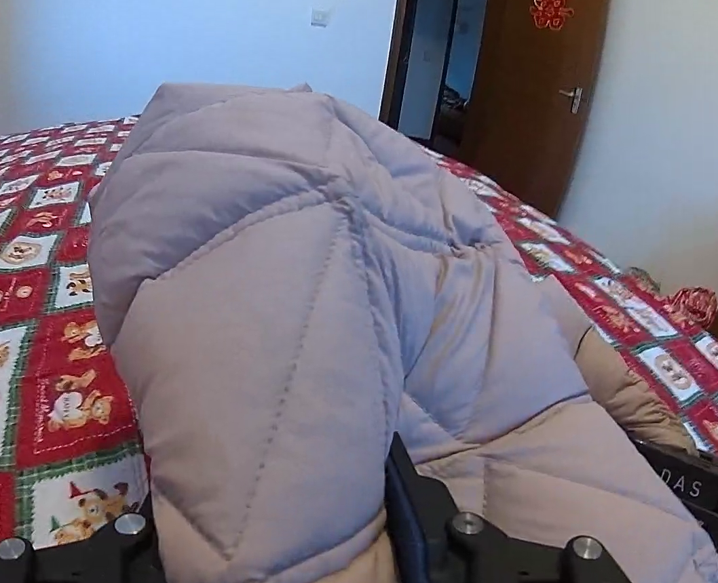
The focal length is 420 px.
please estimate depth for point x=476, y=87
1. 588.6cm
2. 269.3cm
2.
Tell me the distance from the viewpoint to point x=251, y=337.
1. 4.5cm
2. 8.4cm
2.
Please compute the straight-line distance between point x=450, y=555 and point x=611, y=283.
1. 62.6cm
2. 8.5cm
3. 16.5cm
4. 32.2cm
1.
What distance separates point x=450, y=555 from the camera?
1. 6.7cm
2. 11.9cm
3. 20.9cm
1.
